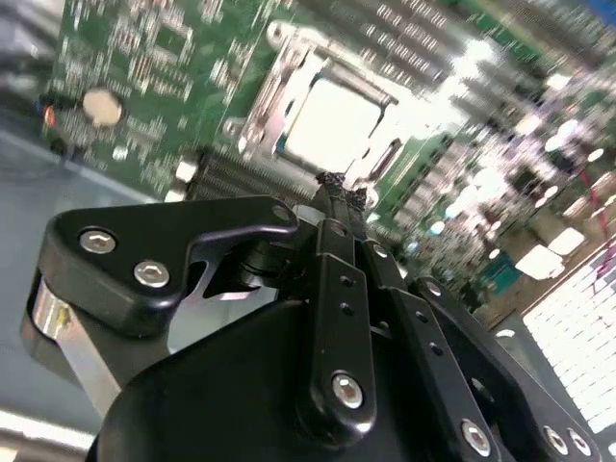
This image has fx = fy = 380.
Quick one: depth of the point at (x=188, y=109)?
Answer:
211 mm
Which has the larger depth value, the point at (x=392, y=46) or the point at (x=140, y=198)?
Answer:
the point at (x=140, y=198)
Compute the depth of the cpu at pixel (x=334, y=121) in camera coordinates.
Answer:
204 mm
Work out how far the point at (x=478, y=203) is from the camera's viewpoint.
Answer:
239 mm
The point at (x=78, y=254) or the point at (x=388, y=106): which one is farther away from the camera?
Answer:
the point at (x=388, y=106)
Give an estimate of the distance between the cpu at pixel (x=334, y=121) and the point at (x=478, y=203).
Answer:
108 mm
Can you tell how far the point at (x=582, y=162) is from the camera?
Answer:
219 mm
